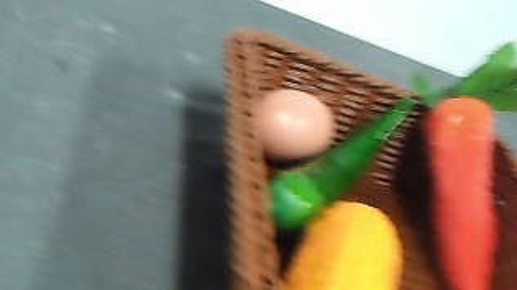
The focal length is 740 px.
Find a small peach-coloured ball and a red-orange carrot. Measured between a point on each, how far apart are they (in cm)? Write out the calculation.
Small peach-coloured ball: pixel (291, 120), depth: about 43.1 cm
Red-orange carrot: pixel (463, 197), depth: about 42.3 cm
Offset across the image: about 10.6 cm
Depth offset = 43.1 - 42.3 = 0.8 cm
Total distance = sqrt(offset across the image^2 + depth offset^2) = sqrt(10.6^2 + 0.8^2) = 10.6 cm
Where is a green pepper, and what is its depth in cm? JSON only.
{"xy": [335, 166], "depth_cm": 41.2}
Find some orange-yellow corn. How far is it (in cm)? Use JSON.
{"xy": [345, 287], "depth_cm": 28.2}
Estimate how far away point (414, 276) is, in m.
0.411
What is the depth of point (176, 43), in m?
0.576
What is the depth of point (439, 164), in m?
0.441
